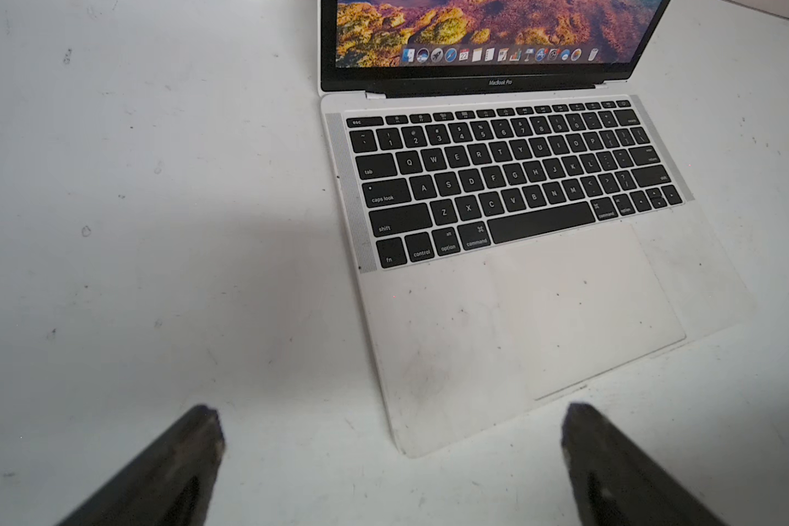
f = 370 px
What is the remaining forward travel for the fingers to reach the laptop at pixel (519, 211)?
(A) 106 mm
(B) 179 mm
(B) 179 mm

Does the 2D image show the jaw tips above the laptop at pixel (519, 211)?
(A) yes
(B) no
(B) no

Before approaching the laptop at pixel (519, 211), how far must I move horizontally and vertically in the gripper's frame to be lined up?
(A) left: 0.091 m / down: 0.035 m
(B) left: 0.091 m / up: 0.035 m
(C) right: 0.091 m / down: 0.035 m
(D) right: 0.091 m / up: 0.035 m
(C) right: 0.091 m / down: 0.035 m

